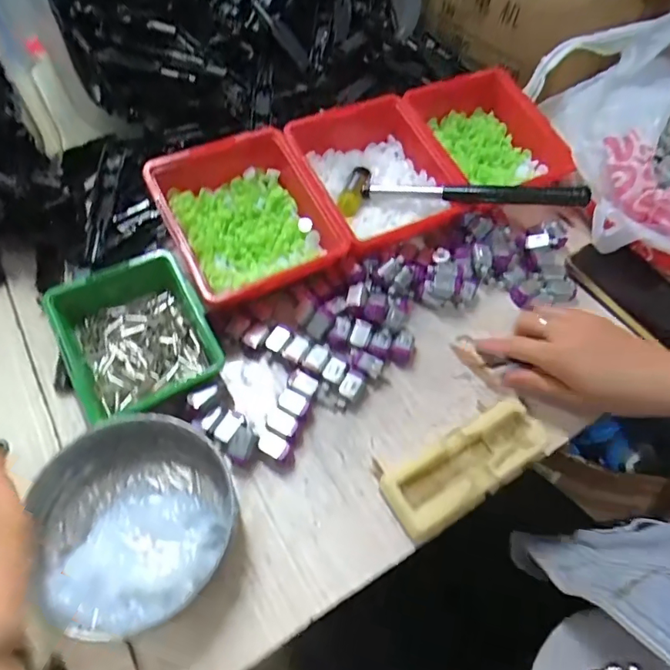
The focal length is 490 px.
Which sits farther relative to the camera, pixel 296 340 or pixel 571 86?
pixel 571 86

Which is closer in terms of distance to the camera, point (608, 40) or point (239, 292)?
point (239, 292)

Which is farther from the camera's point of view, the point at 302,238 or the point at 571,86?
the point at 571,86

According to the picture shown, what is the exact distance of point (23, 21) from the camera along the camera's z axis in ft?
1.533

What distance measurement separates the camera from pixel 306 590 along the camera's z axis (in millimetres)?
344

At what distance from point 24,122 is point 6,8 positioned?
0.096m

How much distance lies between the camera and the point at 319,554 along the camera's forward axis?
358 millimetres

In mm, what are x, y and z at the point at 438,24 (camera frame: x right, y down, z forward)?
(141, -424, 665)

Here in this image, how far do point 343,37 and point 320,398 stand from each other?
50.1cm

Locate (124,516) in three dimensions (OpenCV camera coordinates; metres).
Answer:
(-0.151, 0.130, 0.350)

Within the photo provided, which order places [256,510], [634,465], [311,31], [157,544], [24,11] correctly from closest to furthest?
[157,544] → [256,510] → [24,11] → [311,31] → [634,465]

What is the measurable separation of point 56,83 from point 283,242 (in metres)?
0.295

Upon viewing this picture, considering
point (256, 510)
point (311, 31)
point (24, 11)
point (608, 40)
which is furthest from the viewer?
point (311, 31)

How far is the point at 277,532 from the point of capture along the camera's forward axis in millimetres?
365

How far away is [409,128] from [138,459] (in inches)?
16.86

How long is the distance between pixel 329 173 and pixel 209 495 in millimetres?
356

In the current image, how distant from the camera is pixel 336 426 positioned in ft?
1.352

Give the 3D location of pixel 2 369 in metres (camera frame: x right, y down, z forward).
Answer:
(-0.291, 0.030, 0.426)

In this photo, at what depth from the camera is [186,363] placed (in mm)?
412

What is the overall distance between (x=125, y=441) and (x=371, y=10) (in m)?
0.650

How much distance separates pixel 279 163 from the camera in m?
0.498

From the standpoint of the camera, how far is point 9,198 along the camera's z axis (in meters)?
0.447

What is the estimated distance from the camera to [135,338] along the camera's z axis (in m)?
0.419
